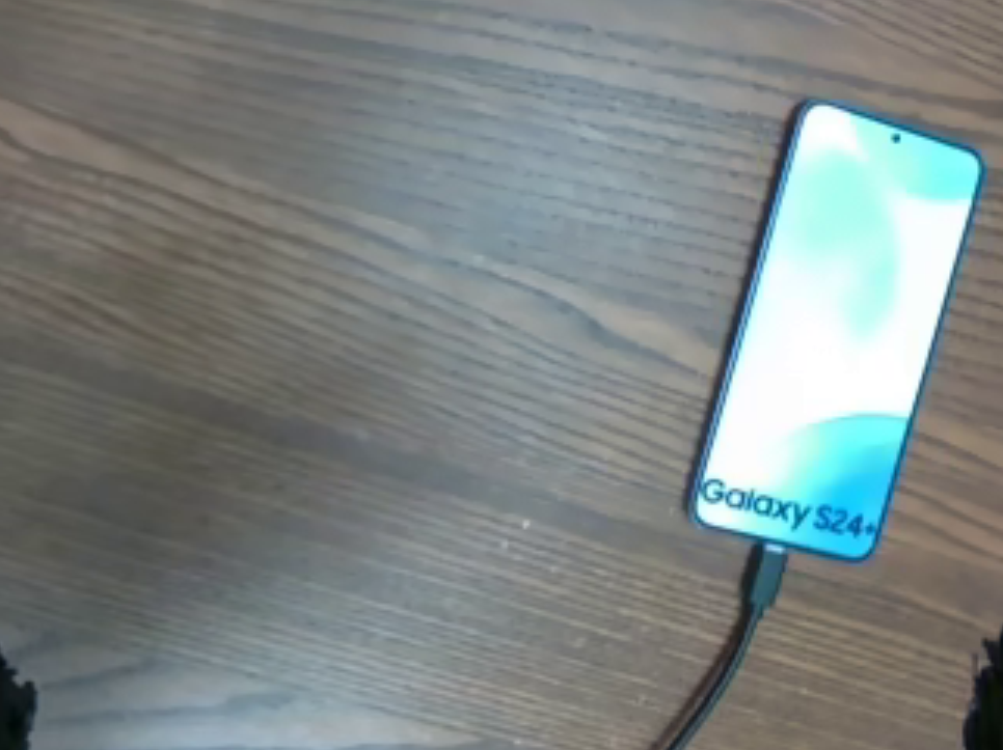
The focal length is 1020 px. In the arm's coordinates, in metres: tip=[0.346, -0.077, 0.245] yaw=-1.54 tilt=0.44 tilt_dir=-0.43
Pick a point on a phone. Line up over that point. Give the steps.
Phone: pixel (876, 185)
Spot straight below the gripper: (355, 386)
Gap right in the picture ≈ 0.183 m
Gap up in the picture ≈ 0.070 m
Picture right, in the arm's axes = (cos(yaw), sin(yaw)) = (cos(-1.54), sin(-1.54)) = (0.031, -1.000)
Picture up, in the arm's axes = (-sin(yaw), cos(yaw)) = (1.000, 0.031)
Move = gap right × picture right + gap up × picture up = 0.183 × (0.031, -1.000) + 0.070 × (1.000, 0.031) = (0.076, -0.181) m
Target = tip + move = (0.346, -0.077) + (0.076, -0.181) = (0.422, -0.258) m
Length of the move = √(0.076² + (-0.181)²) = 0.196 m
Lined up before moving (within 0.02 m)? 0.196 ≥ 0.02, so no
